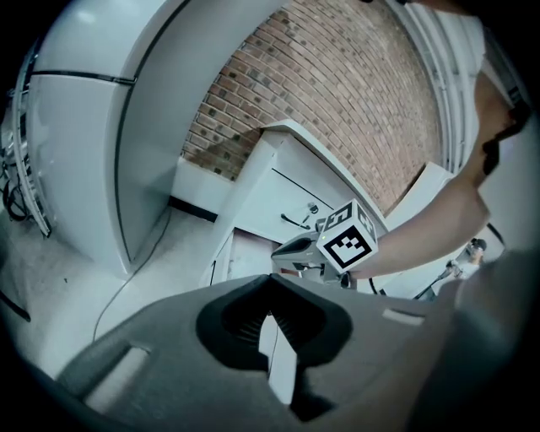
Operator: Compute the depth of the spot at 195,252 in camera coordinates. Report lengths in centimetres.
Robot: 66.4
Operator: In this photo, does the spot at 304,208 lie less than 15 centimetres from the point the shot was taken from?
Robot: no
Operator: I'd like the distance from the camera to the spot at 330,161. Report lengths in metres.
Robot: 0.210
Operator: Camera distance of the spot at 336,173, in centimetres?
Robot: 28.6
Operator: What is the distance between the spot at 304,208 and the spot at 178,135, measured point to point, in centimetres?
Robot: 61.8
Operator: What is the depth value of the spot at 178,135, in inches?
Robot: 17.2
